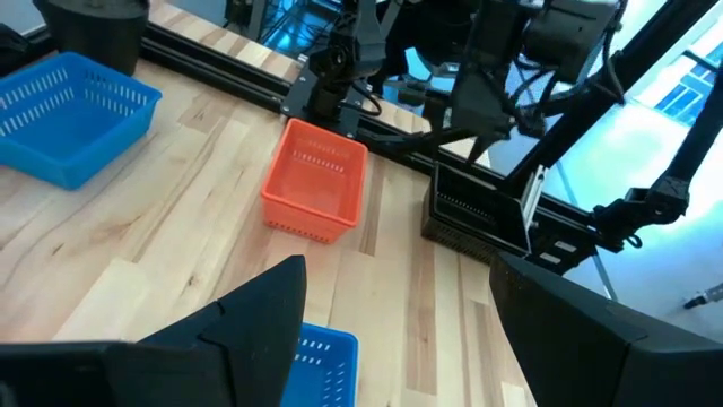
How much further along its pointing direction must the tool tip go to reach the level of the orange basket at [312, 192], in cm? No need to be exact.
39 centimetres.
what sideways move puts the gripper in line with the orange basket, in cm? No need to be exact.
8 centimetres left.
